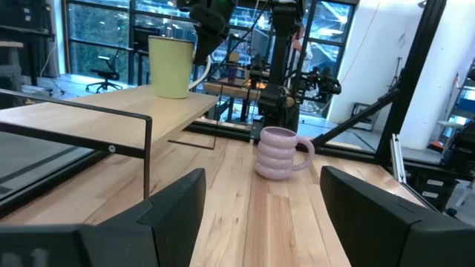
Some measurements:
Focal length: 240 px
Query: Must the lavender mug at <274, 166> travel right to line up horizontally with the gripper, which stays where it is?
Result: no
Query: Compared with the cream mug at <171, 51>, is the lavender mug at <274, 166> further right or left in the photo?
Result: right
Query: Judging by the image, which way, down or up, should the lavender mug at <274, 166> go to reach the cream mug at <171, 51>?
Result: up
